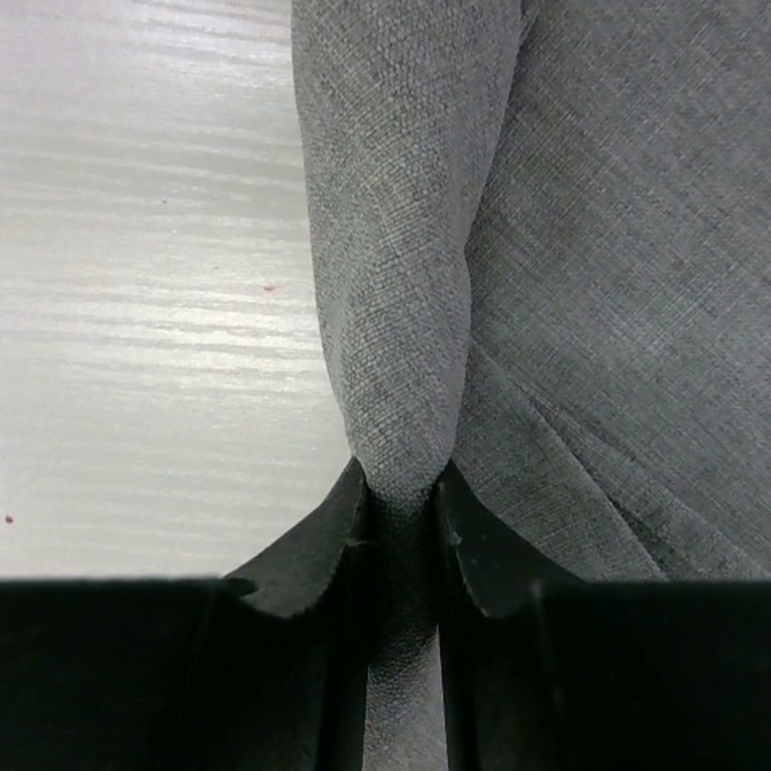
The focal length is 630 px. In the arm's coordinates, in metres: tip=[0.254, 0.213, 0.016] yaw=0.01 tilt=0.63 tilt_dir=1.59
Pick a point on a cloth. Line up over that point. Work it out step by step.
Cloth: at (617, 232)
Going straight down, the gripper lands at: (401, 474)
Error right in the picture ≈ 0.050 m
Error up in the picture ≈ 0.056 m
Picture right, in the arm's axes = (cos(yaw), sin(yaw)) = (cos(0.01), sin(0.01)) = (1.000, 0.010)
Picture up, in the arm's axes = (-sin(yaw), cos(yaw)) = (-0.010, 1.000)
Move = error right × picture right + error up × picture up = 0.050 × (1.000, 0.010) + 0.056 × (-0.010, 1.000) = (0.049, 0.057) m
Target = tip + move = (0.254, 0.213) + (0.049, 0.057) = (0.303, 0.270) m
Distance to move = √(0.049² + 0.057²) = 0.075 m
Lined up to begin with (within 0.02 m)? 0.075 ≥ 0.02, so no
